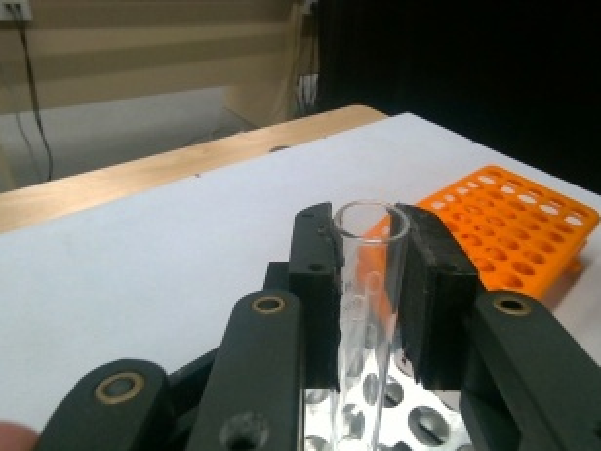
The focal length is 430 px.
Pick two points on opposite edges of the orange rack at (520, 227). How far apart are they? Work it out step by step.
Physical size ≈ 16.0 cm
Edge pixels: (427, 197), (578, 266)
Size in pixels = √((578 - 427)² + (266 - 197)²) = 166 px
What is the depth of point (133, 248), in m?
0.363
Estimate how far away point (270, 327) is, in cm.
6.8
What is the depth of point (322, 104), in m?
1.575
